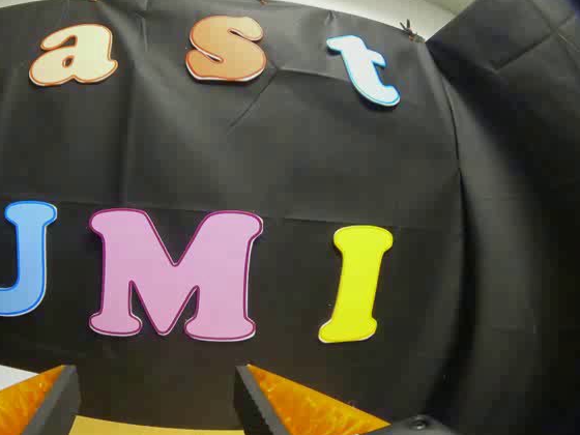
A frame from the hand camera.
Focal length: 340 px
farther item, the point at (116,143) vs the point at (235,45): the point at (235,45)
nearer the camera, the point at (150,396) or the point at (286,76): the point at (150,396)
camera depth of the point at (301,123): 0.760 m
closer to camera (the point at (52,137) vs the point at (239,52)): the point at (52,137)
distance the point at (235,45) to the point at (150,396): 0.995 m
estimated 3D distance, the point at (239,52) to the point at (52,137): 0.522 m
